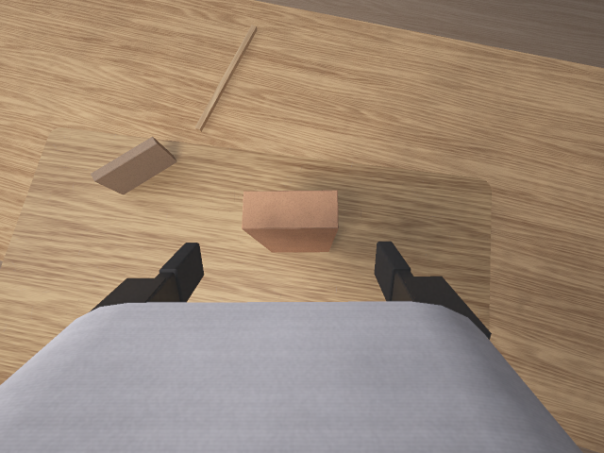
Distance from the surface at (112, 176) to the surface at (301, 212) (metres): 0.304
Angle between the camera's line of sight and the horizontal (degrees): 78
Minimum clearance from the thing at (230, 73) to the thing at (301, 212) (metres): 0.199
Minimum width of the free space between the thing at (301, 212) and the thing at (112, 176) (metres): 0.187
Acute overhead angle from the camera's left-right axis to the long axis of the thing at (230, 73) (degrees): 66
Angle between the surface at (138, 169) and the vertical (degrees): 0
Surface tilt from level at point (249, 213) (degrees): 0
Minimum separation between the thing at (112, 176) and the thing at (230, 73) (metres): 0.055
